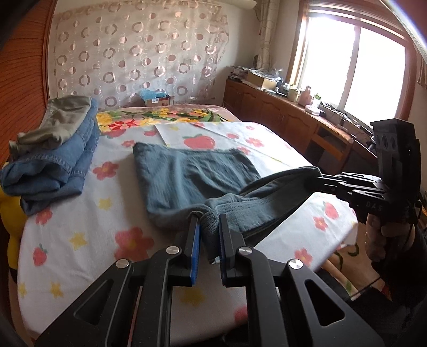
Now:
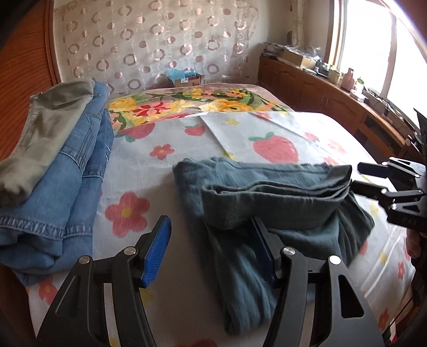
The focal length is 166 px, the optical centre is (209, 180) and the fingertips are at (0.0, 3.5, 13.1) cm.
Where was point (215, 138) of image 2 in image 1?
[161, 137]
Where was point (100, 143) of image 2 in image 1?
[93, 135]
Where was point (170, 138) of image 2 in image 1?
[134, 137]
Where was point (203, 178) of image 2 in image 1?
[147, 150]
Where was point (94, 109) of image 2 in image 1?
[91, 114]
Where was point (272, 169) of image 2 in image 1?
[190, 151]
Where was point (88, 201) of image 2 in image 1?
[85, 162]
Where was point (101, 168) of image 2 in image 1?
[93, 148]
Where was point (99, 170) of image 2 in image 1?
[92, 148]
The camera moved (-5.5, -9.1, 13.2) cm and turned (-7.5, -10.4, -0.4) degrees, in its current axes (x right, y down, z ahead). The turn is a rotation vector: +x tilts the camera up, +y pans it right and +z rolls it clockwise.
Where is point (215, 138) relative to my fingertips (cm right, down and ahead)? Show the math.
In image 1: (161, 137)
Lens distortion: too large to triangulate
Depth ≈ 24.1 cm
Right of the camera = (x - centre x) × depth / focal length = (215 - 209) × 24.1 / 166 = 0.9 cm
Down from the camera = (y - centre y) × depth / focal length = (138 - 180) × 24.1 / 166 = -6.1 cm
Offset = (right, down, depth) - fingertips = (0.9, -6.1, 24.1) - (0.0, 3.5, 13.1) = (0.9, -9.6, 11.0) cm
Is that point where the fingertips would close? no
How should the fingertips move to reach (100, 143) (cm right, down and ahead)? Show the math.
In image 1: (93, 135)
Lens distortion: too large to triangulate
Depth ≈ 18.3 cm
Right of the camera ≈ -14.6 cm
Down from the camera ≈ -5.0 cm
Offset = (right, down, depth) - fingertips = (-14.6, -5.0, 18.3) - (0.0, 3.5, 13.1) = (-14.6, -8.5, 5.2) cm
Is that point where the fingertips would close? no
